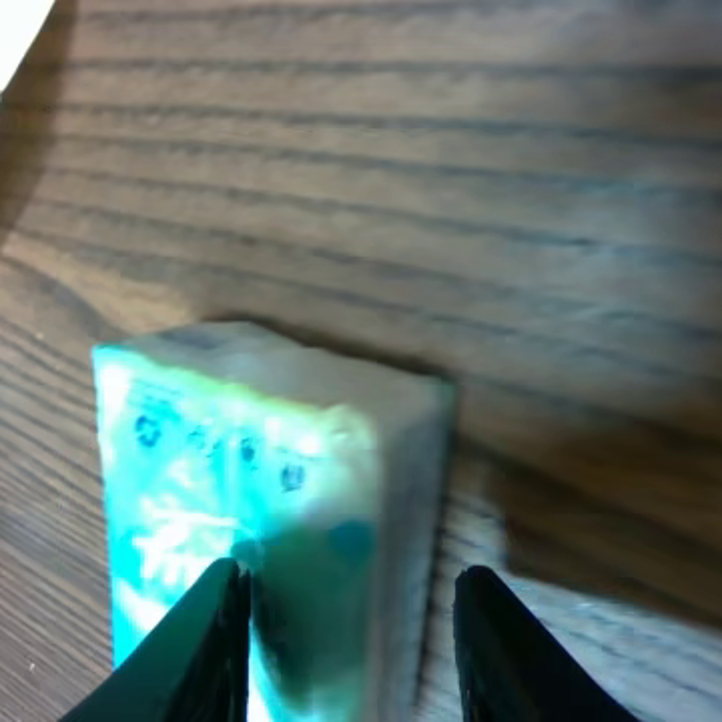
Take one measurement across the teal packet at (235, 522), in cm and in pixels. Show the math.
Actual size ≈ 5.4 cm
Edges: (107, 522), (436, 522)
Size in pixels = 436 - 107 = 329 px
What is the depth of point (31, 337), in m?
0.144
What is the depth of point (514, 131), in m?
0.087
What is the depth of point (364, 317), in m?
0.104
